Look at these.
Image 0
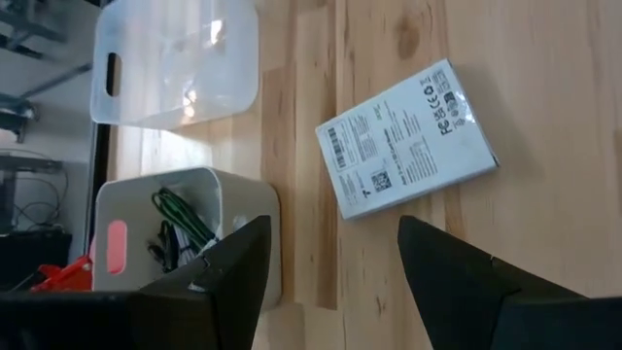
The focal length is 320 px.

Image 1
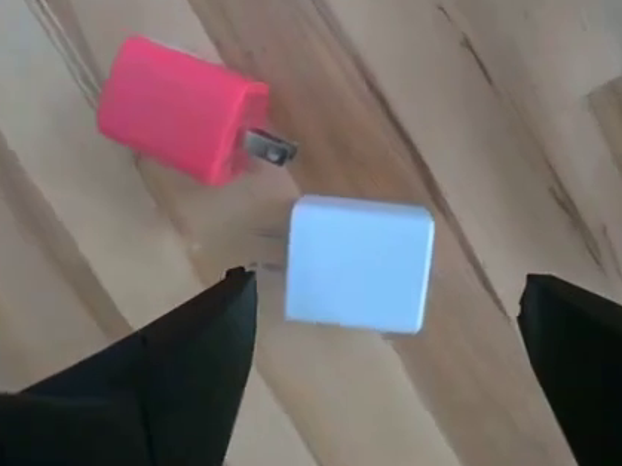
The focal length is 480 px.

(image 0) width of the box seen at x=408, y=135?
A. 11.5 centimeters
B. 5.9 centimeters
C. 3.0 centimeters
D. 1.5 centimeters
A.
